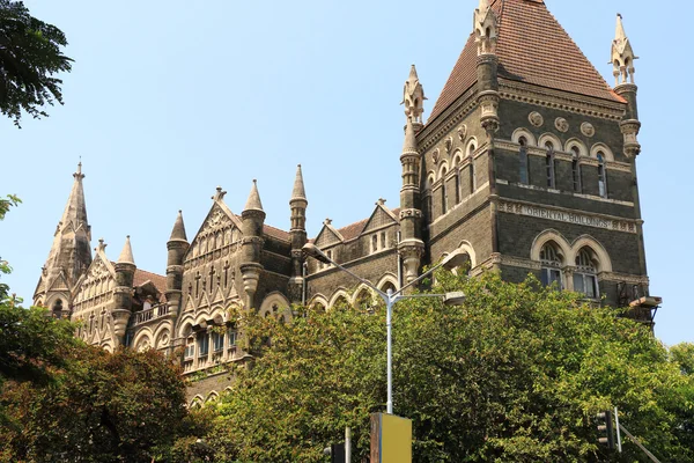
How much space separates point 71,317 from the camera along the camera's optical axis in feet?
181

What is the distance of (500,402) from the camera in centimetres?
2697

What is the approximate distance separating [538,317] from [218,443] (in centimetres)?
1162

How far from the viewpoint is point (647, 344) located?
33188 millimetres

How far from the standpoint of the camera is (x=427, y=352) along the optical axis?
27.0 m

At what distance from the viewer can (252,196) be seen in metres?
45.8

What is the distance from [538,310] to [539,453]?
5230 millimetres

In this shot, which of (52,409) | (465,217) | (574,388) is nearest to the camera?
(574,388)

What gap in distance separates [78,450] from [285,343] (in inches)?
340

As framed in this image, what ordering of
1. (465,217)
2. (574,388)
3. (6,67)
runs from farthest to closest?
(465,217) → (574,388) → (6,67)

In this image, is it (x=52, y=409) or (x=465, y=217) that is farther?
(x=465, y=217)

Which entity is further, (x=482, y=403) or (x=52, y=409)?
(x=52, y=409)

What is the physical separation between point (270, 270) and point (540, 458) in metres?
22.0

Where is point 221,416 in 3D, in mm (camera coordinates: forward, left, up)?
(36031, 4655, -6843)

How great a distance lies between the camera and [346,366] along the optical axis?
1107 inches

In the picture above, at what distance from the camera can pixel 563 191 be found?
38750mm

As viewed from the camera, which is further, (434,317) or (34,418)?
(34,418)

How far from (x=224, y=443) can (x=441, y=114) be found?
1776 centimetres

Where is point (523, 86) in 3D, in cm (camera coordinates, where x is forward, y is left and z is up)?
(3978, -722, 594)

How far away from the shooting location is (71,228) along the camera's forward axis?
202 feet

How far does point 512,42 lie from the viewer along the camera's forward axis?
139 ft

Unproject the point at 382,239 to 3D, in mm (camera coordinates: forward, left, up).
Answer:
(42625, -1548, -330)

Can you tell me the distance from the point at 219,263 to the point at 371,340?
1984cm
